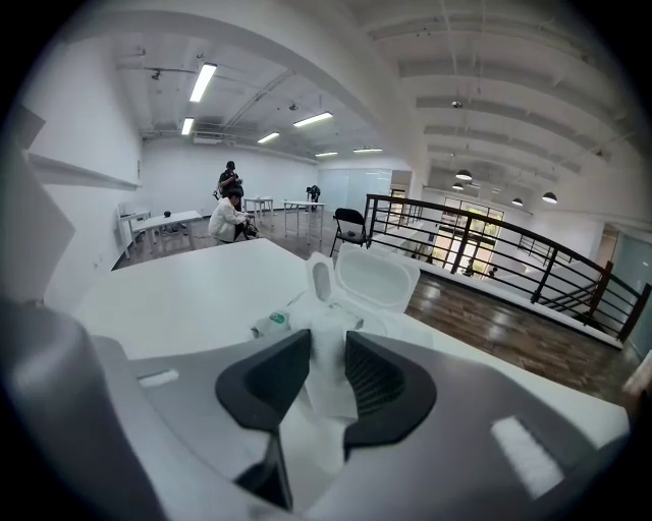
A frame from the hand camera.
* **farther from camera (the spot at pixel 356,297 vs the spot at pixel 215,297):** The spot at pixel 215,297.
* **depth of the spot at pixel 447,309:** 1321mm.
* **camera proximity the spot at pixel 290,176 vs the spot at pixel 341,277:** The spot at pixel 341,277.
